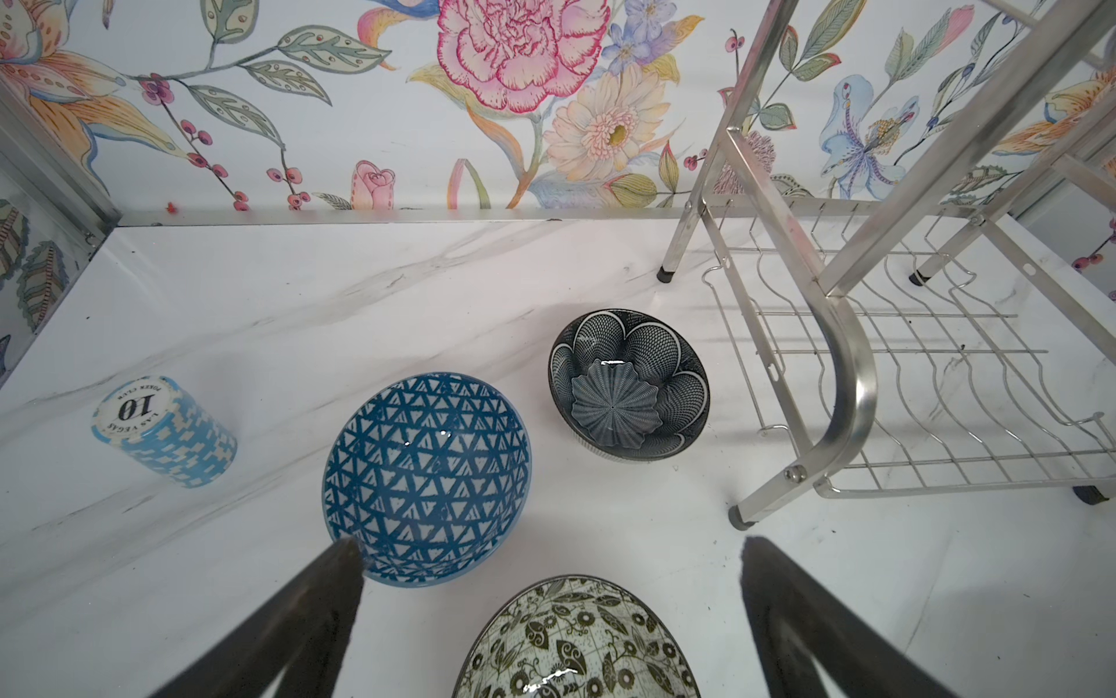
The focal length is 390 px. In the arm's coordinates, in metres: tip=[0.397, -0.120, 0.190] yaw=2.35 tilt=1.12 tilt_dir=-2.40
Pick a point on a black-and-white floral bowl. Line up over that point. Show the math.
Black-and-white floral bowl: at (629, 384)
Going straight down, the gripper lands at: (525, 617)
Offset right in the image: about 0.082 m
Offset up in the image: about 0.153 m
Image right, in the arm's axes = (cos(yaw), sin(yaw)) = (cos(2.35), sin(2.35)) = (-0.703, 0.711)
Image up, in the arm's axes = (-sin(yaw), cos(yaw)) = (-0.711, -0.703)
Move = offset right * image right + offset up * image up = 0.082 * (-0.703, 0.711) + 0.153 * (-0.711, -0.703) = (-0.166, -0.049) m
New position = tip + move = (0.397, -0.120) + (-0.166, -0.049) = (0.231, -0.169) m
Distance to move = sqrt((-0.166)^2 + (-0.049)^2) = 0.173 m
Already lined up (within 0.02 m)? 0.173 >= 0.02, so no
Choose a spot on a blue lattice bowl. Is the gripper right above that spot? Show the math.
Blue lattice bowl: at (428, 466)
Going straight down, the gripper lands at: (525, 617)
Offset right in the image: about -0.070 m
Offset up in the image: about 0.084 m
Image right, in the arm's axes = (cos(yaw), sin(yaw)) = (cos(2.35), sin(2.35)) = (-0.703, 0.711)
Image up, in the arm's axes = (-sin(yaw), cos(yaw)) = (-0.711, -0.703)
Move = offset right * image right + offset up * image up = -0.070 * (-0.703, 0.711) + 0.084 * (-0.711, -0.703) = (-0.011, -0.109) m
New position = tip + move = (0.397, -0.120) + (-0.011, -0.109) = (0.386, -0.229) m
Distance to move = sqrt((-0.011)^2 + (-0.109)^2) = 0.110 m
Lined up (within 0.02 m)? 0.110 >= 0.02, so no
